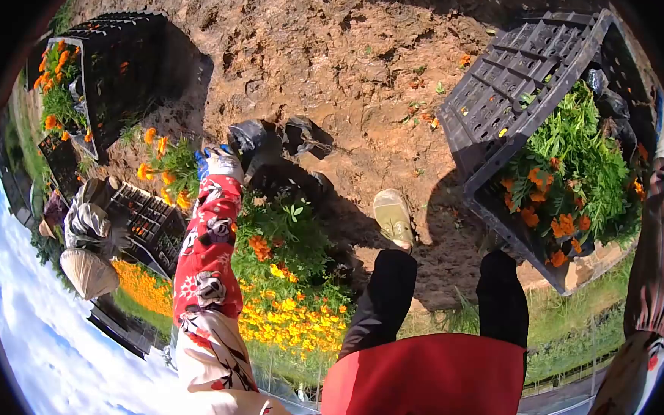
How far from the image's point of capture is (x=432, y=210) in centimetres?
59.2

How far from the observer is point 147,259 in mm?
956

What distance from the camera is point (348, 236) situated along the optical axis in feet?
2.481

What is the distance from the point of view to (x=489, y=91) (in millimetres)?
259

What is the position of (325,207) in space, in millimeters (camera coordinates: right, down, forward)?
(-17, 1, 621)

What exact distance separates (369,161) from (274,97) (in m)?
0.268

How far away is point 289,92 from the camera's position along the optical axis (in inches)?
18.12

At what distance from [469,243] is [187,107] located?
94.3cm

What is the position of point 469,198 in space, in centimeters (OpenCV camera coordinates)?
(15.7, -1.2, 23.3)

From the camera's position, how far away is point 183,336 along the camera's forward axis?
19.1 centimetres

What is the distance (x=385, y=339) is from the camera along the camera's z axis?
480 mm

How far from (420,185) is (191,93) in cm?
65.3

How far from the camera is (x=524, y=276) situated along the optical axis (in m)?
0.657

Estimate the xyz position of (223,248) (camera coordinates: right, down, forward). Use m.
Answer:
(-0.160, 0.058, 0.313)

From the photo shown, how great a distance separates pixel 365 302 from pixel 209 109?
2.074 feet

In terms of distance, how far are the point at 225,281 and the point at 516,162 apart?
40.5 centimetres

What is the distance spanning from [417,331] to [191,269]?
114.4 cm

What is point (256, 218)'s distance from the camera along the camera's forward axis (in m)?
0.522
